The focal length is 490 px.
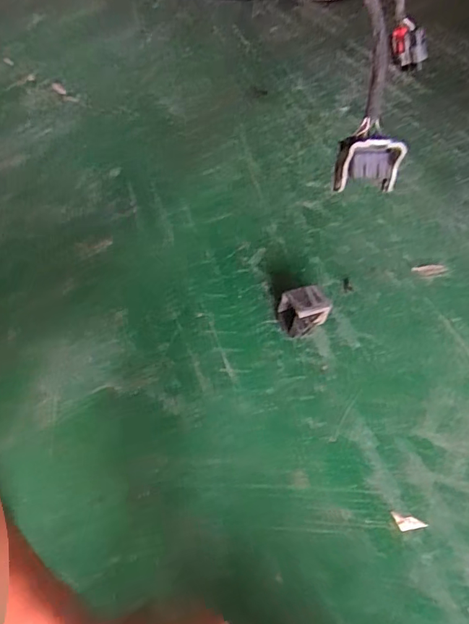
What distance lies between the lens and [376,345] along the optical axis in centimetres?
55.2

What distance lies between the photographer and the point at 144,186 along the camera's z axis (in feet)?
2.337

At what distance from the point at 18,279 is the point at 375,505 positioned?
0.500 meters

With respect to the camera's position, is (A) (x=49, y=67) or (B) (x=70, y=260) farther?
(A) (x=49, y=67)

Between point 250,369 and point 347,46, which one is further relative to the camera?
point 347,46

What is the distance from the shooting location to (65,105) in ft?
2.681

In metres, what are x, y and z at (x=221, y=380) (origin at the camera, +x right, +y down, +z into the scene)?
(-0.015, 0.076, 0.540)

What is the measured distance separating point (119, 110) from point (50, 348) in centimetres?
44.2

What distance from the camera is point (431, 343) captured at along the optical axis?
54.9 centimetres

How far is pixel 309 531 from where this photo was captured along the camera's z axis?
0.456m

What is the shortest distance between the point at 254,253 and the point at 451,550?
0.387 metres

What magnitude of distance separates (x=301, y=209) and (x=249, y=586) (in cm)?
45.6

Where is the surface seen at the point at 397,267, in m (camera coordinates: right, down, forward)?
(0.202, -0.056, 0.606)

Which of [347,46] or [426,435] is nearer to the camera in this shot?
[426,435]

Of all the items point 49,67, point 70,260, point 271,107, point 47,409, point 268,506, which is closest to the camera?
point 268,506

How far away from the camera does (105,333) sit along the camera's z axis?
0.579 meters

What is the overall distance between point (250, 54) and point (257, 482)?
721 millimetres

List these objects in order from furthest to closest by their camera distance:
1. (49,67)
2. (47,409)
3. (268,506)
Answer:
(49,67) → (47,409) → (268,506)

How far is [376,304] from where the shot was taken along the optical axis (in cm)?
58.2

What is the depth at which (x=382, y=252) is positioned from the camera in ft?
2.034

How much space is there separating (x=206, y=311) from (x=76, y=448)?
0.210m

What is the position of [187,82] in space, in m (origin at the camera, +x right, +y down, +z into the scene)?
(-0.078, -0.386, 0.821)

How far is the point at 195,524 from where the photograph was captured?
46.5 cm
